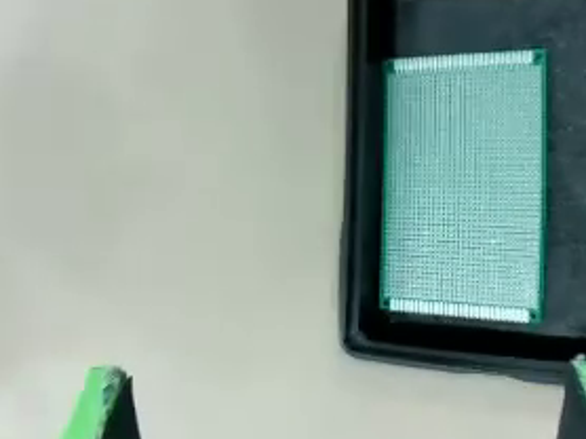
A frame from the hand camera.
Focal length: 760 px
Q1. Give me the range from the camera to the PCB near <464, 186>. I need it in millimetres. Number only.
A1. 340

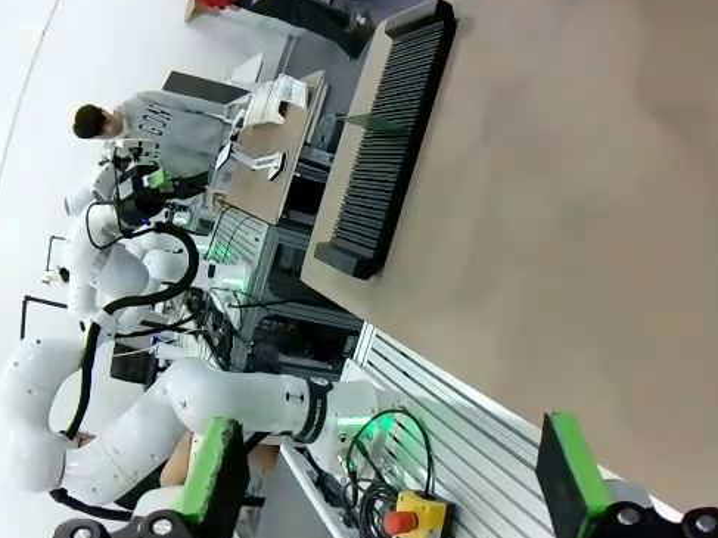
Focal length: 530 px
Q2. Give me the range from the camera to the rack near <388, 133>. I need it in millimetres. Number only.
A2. 892

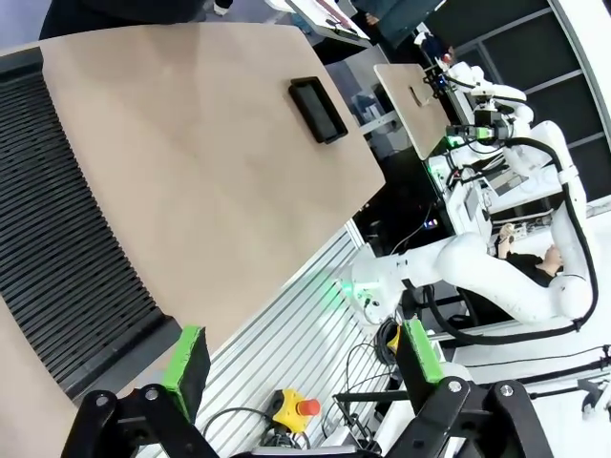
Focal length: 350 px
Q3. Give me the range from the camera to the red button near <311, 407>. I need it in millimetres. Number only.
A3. 670

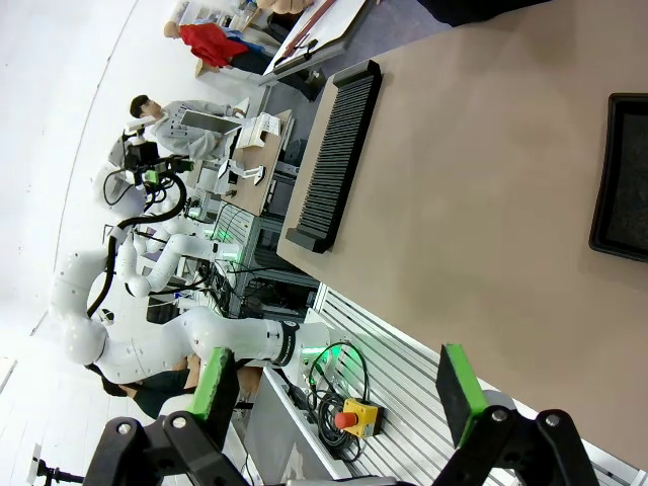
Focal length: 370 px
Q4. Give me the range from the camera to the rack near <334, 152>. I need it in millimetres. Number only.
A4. 891

